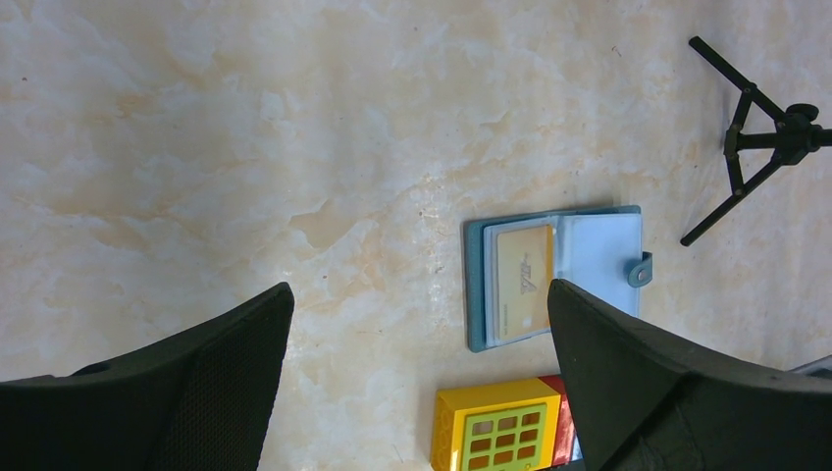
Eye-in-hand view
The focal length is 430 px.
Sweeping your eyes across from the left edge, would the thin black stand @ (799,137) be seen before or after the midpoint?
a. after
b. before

a

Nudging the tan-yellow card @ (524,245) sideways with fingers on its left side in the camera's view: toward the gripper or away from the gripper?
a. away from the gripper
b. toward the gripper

a

